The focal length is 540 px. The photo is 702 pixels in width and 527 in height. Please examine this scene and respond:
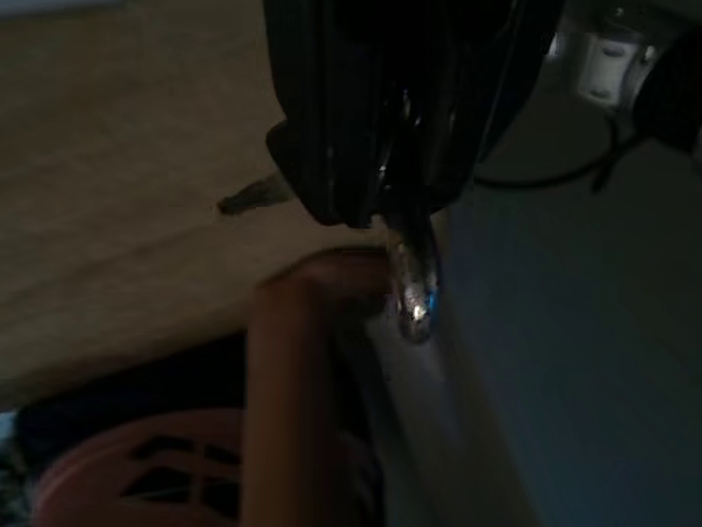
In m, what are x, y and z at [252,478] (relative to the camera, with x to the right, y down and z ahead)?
(-0.059, 0.129, 0.318)

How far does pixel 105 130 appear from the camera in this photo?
0.739ft

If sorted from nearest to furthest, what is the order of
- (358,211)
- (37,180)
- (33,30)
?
1. (358,211)
2. (33,30)
3. (37,180)

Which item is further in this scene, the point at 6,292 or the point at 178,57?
the point at 6,292

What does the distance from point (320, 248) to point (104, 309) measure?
14.4 centimetres

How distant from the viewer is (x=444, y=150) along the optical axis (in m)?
0.079

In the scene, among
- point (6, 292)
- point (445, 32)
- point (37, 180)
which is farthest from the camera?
point (6, 292)

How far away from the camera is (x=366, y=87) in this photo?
67 millimetres

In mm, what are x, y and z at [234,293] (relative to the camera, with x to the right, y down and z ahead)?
(-81, 21, 374)

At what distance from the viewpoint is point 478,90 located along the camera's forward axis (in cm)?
7.0

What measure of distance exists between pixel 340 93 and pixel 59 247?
259 millimetres

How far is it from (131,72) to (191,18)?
0.033 metres

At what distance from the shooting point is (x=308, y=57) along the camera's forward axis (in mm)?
65

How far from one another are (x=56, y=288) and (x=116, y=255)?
45 mm

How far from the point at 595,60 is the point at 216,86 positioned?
0.716ft

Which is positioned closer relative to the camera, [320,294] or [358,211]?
[358,211]

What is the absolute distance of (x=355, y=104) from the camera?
0.226 ft

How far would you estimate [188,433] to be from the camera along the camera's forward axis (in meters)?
0.444

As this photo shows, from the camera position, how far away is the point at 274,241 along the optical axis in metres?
0.332

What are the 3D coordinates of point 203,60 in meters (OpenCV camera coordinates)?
(-0.057, -0.079, 0.211)

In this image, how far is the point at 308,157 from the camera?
3.10 inches

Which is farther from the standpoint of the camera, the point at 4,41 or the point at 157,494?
the point at 157,494

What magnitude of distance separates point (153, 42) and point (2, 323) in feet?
0.718
